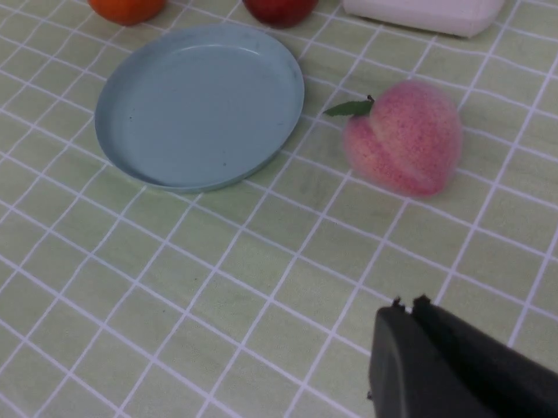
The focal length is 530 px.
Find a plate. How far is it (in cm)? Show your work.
Location: (202, 99)
Opposite edges: (96, 134), (303, 83)
Size in pixels = √((303 - 96)² + (134 - 83)²) = 213 px
Physical size ≈ 18.5 cm
Distance = focal length × physical size / size in pixels = 530 × 18.5 / 213 = 46.0 cm
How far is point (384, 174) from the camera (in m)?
0.36
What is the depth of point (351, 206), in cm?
39.8
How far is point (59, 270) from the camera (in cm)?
42.1
